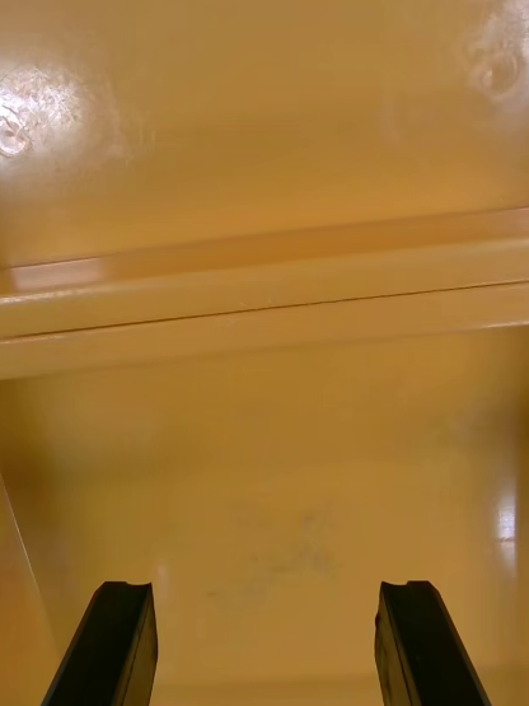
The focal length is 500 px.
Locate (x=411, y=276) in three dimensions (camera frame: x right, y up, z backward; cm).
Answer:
(4.9, 2.6, -16.8)

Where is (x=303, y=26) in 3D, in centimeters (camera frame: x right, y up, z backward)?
(1.6, 13.3, -20.3)

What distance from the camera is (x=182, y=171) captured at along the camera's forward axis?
0.22 metres

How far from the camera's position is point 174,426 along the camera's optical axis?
0.26 metres

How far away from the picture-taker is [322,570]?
281 millimetres

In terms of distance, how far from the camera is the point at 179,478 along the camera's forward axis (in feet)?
0.88

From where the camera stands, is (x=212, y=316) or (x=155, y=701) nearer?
(x=212, y=316)

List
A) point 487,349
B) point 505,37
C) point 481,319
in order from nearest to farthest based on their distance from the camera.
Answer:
point 481,319 → point 505,37 → point 487,349

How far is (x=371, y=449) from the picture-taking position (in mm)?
258

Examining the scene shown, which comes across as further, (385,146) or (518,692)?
(518,692)

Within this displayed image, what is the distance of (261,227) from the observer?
0.23 m

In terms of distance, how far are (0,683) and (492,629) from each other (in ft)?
0.89

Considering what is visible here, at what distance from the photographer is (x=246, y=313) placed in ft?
0.57

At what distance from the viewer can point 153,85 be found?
0.695 ft

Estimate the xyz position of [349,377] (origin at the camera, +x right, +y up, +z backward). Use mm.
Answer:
(42, -12, -247)

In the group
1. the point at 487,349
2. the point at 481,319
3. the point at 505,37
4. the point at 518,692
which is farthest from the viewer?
the point at 518,692

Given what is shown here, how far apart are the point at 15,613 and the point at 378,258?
0.27m

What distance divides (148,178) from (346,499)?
188 millimetres

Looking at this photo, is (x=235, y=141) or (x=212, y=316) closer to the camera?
(x=212, y=316)

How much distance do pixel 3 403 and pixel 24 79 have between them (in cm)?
15.4

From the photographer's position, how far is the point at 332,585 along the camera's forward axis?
0.28 m

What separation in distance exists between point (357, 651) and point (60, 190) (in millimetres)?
301

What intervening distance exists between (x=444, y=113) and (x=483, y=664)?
30.6 centimetres
